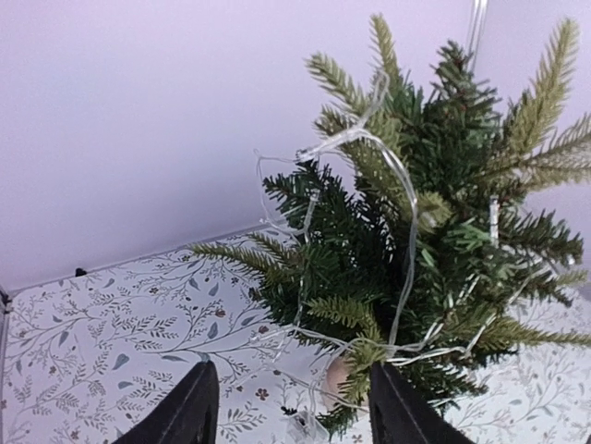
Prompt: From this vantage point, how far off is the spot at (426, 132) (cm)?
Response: Roughly 15.1 cm from the viewpoint.

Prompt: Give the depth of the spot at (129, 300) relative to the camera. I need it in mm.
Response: It's roughly 469 mm from the lens.

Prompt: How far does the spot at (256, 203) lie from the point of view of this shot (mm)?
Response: 650 mm, roughly.

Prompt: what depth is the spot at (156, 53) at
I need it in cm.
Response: Its depth is about 40.3 cm.

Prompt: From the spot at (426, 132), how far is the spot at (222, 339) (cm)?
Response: Around 39.8 cm, point to point.

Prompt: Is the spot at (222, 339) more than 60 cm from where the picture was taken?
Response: No.

